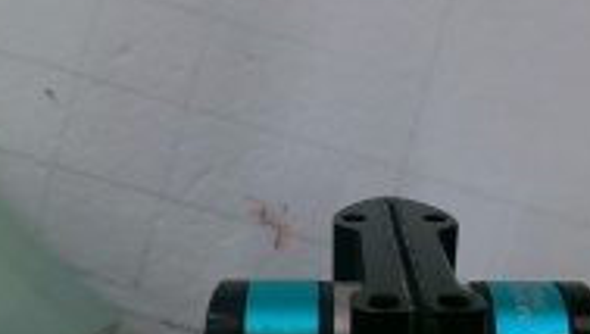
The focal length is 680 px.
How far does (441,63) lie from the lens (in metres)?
0.14

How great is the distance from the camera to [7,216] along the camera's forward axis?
0.454ft

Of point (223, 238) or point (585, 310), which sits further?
point (223, 238)

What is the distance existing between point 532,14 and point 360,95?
0.133ft

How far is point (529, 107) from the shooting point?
0.14 metres

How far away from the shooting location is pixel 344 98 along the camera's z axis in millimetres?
145

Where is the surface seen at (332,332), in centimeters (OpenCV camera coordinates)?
(0.4, 2.0, 7.9)

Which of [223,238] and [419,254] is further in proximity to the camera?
[223,238]

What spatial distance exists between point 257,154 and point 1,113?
0.178ft

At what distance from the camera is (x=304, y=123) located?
14.4 centimetres

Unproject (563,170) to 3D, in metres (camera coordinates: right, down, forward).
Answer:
(0.057, 0.001, 0.143)

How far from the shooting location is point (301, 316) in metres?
0.08

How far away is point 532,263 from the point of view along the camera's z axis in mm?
142

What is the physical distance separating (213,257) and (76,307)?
0.03 meters

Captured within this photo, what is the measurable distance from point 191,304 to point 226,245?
0.01 meters

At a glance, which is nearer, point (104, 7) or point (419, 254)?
point (419, 254)

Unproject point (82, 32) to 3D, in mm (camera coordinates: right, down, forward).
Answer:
(-44, -28, 146)

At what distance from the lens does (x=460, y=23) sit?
0.476 feet

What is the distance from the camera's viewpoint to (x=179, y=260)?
0.14m
